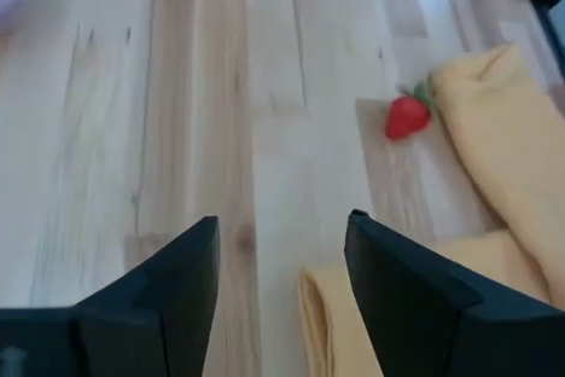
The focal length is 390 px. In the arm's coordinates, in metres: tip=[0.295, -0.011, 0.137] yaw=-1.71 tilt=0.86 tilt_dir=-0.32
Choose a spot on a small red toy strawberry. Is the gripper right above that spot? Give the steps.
Small red toy strawberry: at (407, 122)
Going straight down, the gripper lands at: (213, 306)
Error right in the image ≈ 0.139 m
Error up in the image ≈ 0.132 m
Image right, in the arm's axes = (cos(yaw), sin(yaw)) = (cos(-1.71), sin(-1.71)) = (-0.139, -0.990)
Image up, in the arm's axes = (-sin(yaw), cos(yaw)) = (0.990, -0.139)
Move = error right × image right + error up × image up = 0.139 × (-0.139, -0.990) + 0.132 × (0.990, -0.139) = (0.111, -0.156) m
New position = tip + move = (0.295, -0.011) + (0.111, -0.156) = (0.406, -0.167) m
Length of the move = √(0.111² + (-0.156)²) = 0.191 m
Lined up (within 0.02 m)? 0.191 ≥ 0.02, so no
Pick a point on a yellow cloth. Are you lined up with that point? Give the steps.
Yellow cloth: at (552, 190)
Going straight down, the gripper lands at: (213, 306)
Error right in the image ≈ 0.255 m
Error up in the image ≈ 0.087 m
Image right, in the arm's axes = (cos(yaw), sin(yaw)) = (cos(-1.71), sin(-1.71)) = (-0.139, -0.990)
Image up, in the arm's axes = (-sin(yaw), cos(yaw)) = (0.990, -0.139)
Move = error right × image right + error up × image up = 0.255 × (-0.139, -0.990) + 0.087 × (0.990, -0.139) = (0.051, -0.265) m
New position = tip + move = (0.295, -0.011) + (0.051, -0.265) = (0.346, -0.276) m
Length of the move = √(0.051² + (-0.265)²) = 0.270 m
Lined up (within 0.02 m)? 0.270 ≥ 0.02, so no
